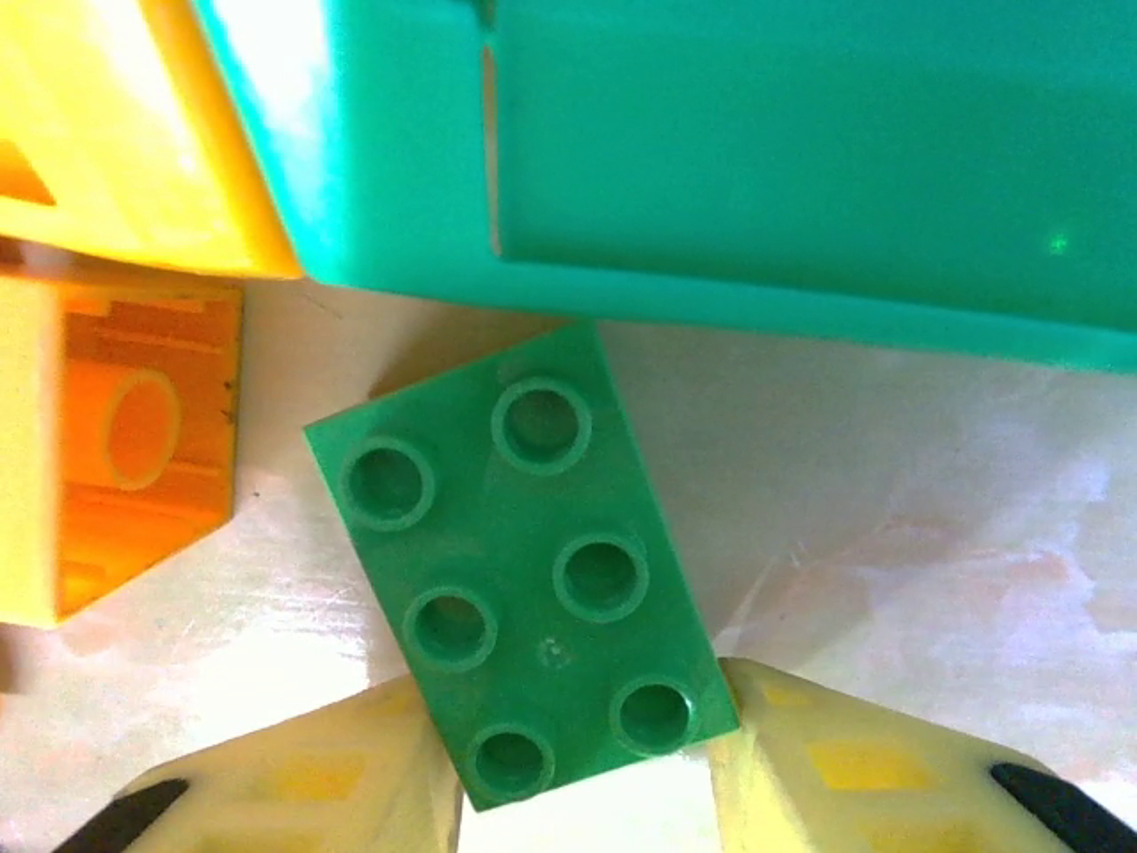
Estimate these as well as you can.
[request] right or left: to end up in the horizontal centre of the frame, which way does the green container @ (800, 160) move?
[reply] left
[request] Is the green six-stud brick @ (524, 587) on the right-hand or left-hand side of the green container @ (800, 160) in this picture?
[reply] left
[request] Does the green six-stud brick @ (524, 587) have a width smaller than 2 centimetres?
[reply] No.
